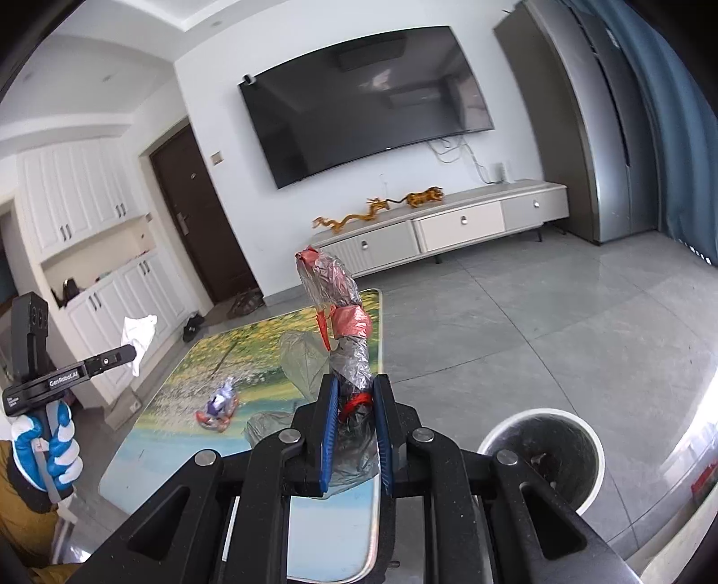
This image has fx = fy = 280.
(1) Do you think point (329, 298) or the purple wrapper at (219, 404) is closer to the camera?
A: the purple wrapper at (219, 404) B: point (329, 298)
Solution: B
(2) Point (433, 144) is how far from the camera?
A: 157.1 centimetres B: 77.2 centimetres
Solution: A
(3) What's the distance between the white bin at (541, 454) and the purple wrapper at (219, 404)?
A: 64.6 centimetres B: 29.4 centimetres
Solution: A
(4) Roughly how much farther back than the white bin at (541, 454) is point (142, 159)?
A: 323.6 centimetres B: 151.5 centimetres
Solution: B
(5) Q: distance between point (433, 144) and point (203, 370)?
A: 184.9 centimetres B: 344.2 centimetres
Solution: A
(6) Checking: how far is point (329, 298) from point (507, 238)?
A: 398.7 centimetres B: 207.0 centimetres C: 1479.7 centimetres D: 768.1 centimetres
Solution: B
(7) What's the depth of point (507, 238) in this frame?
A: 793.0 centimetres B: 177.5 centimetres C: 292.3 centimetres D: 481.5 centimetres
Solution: B
